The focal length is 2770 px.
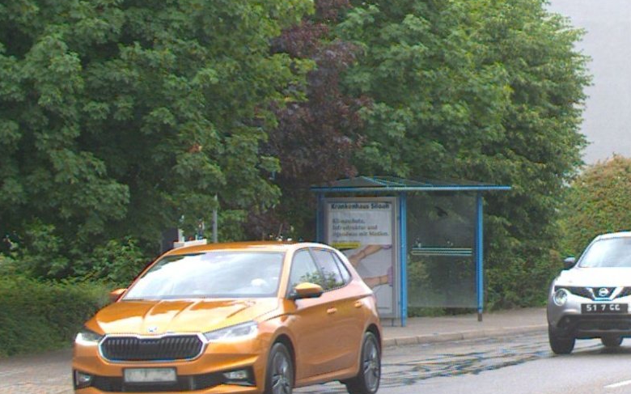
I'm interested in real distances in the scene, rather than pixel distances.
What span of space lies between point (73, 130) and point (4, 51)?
1.31 m

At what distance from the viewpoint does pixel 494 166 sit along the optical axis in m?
53.4

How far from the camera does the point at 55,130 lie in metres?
32.1

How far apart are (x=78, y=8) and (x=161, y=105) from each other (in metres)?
1.59

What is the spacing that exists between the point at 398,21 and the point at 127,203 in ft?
56.4

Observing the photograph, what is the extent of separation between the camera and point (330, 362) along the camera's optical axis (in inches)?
928

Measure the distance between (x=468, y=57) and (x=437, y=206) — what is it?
5978 mm

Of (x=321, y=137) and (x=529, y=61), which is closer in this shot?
(x=321, y=137)

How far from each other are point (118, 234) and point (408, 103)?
12644 millimetres

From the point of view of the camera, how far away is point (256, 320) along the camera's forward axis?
2304 cm

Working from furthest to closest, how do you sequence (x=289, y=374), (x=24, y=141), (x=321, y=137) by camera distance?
(x=321, y=137)
(x=24, y=141)
(x=289, y=374)

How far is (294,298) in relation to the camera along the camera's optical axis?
23.5 meters

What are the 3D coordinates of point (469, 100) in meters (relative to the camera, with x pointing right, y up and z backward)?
(2.69, 1.66, -48.25)

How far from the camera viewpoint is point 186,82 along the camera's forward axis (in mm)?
32699

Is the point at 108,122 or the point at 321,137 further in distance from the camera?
the point at 321,137

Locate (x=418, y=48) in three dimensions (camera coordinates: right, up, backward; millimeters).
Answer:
(1766, 2522, -47365)

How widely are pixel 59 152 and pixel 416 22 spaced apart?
17.0 m

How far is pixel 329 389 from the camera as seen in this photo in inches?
929

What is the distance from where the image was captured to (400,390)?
25.4m

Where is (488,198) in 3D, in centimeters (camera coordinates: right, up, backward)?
(335, -4, -5352)

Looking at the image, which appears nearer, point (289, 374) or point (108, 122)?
point (289, 374)

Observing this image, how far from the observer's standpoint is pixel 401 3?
1903 inches

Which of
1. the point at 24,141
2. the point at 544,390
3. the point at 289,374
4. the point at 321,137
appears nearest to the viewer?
the point at 289,374
